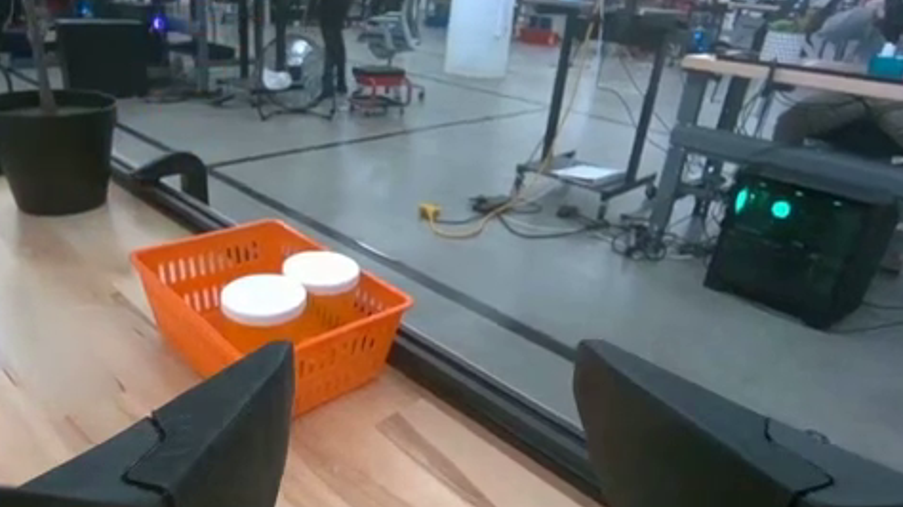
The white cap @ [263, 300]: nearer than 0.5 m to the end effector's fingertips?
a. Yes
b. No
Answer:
a. Yes
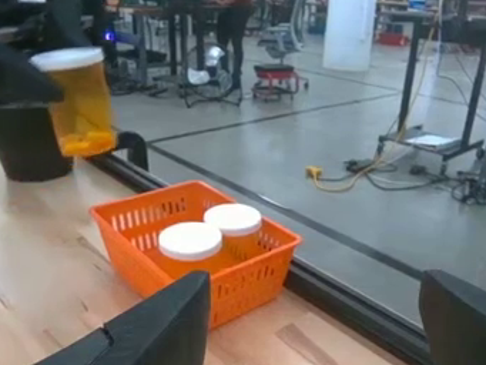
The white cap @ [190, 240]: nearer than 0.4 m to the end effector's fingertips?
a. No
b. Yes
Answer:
b. Yes
